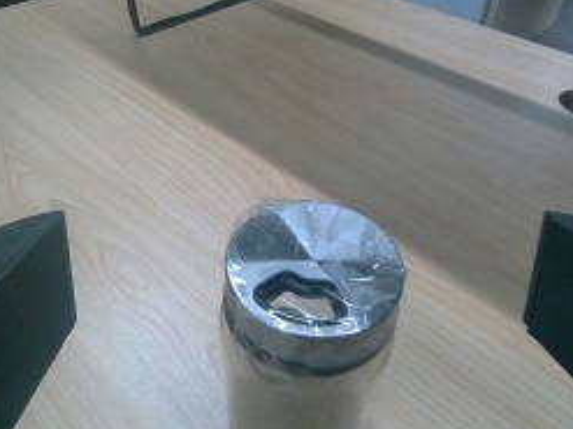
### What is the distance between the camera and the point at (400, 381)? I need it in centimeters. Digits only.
26

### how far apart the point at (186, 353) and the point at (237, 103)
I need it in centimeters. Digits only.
27

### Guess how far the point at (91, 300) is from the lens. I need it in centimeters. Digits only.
30

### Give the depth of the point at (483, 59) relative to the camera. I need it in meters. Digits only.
0.54

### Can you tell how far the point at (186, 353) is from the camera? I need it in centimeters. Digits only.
27

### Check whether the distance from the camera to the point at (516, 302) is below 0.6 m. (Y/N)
Y.

